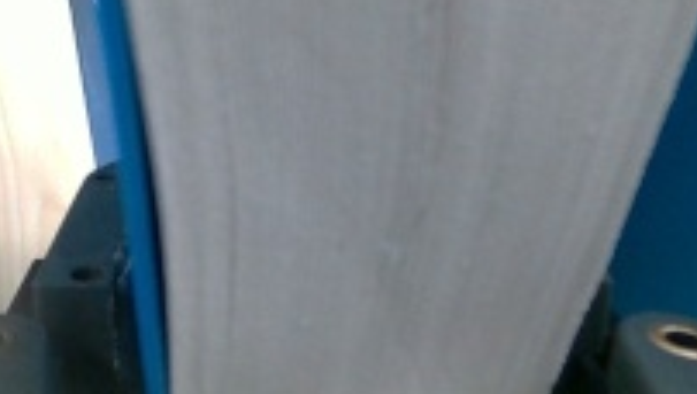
(1) depth of point [277, 247]
[centimetres] Tell me briefly.
Solution: 6cm from the camera.
(2) Distance of point [81, 388] from the lens in centimetres? Tell me briefly.
Solution: Point [81, 388] sits about 7cm away.
(3) What's the z-distance of point [405, 219] from the camera in centimetres? Tell me briefly.
Solution: 6cm or so.
(4) Distance from point [405, 219] to point [277, 247] in centimetres? Tell me briefly.
Solution: roughly 1cm
(5) How far does point [295, 354] lie from the point of view of this shot in centimetres? Tell me briefly.
Solution: It's about 7cm away.
(6) how far away is point [22, 388] from the camera in this shot
[centimetres] Tell me briefly.
Solution: Approximately 6cm.
(7) Please report the distance between the lens and point [643, 392]. [centimetres] Tell me briefly.
Solution: Somewhere near 7cm.
(8) What's the range from the camera to point [277, 236] in centimetres? Tell me briefly.
Solution: Depth: 6cm.
